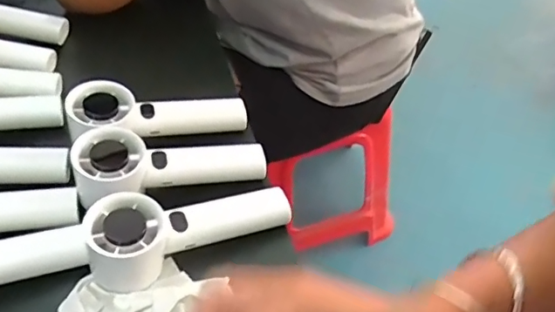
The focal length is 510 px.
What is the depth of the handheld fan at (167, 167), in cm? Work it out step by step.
Edges: (74, 179), (261, 146)
Real size ≈ 16.3 cm
Apparent size = √((261 - 74)² + (179 - 146)²) = 190 px
Depth = focal length × real size / apparent size = 510 × 16.3 / 190 = 43.8 cm
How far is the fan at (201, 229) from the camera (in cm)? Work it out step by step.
Edges: (82, 226), (291, 218)
Real size ≈ 16.4 cm
Apparent size = √((291 - 82)² + (226 - 218)²) = 209 px
Depth = focal length × real size / apparent size = 510 × 16.4 / 209 = 40.0 cm
